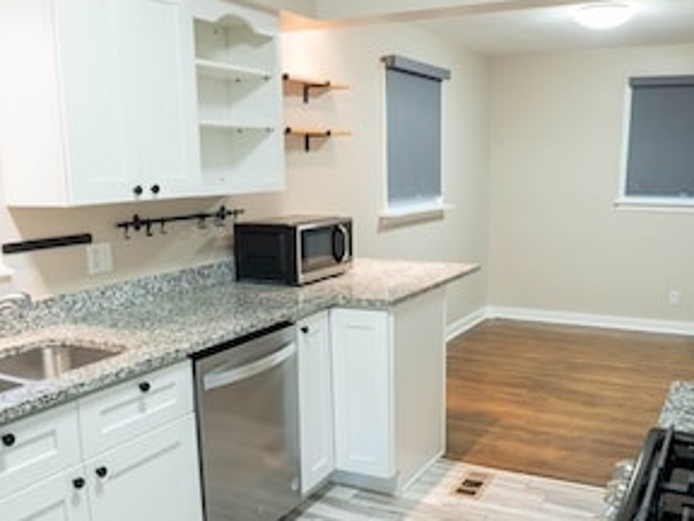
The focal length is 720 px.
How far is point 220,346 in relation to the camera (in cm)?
248

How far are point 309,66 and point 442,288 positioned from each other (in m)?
1.53

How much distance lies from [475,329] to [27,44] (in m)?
4.85

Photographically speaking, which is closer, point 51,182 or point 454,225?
point 51,182

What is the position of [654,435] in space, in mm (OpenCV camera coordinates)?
(635, 363, 1442)

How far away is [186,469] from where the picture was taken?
7.81 ft

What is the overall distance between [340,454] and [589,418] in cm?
179

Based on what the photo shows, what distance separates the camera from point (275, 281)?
336cm

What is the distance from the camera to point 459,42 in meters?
5.79

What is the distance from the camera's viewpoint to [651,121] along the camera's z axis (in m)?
6.14

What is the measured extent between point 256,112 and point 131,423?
67.3 inches

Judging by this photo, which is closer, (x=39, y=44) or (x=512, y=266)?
(x=39, y=44)

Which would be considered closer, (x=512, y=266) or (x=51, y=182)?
(x=51, y=182)

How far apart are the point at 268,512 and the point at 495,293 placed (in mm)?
4585

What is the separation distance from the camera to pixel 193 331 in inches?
98.9

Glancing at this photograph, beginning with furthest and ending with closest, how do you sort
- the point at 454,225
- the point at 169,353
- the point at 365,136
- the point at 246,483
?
the point at 454,225 > the point at 365,136 > the point at 246,483 > the point at 169,353

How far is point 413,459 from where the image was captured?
10.9 feet

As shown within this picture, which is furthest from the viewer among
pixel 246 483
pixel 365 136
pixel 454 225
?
pixel 454 225

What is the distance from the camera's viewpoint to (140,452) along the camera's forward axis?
219 cm

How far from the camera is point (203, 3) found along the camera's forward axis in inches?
118

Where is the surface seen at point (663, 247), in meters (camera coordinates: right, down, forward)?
(2.76, -0.10, 6.23)

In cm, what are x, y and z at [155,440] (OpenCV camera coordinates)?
(-60, 57, 225)

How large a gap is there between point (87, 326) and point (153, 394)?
572 millimetres
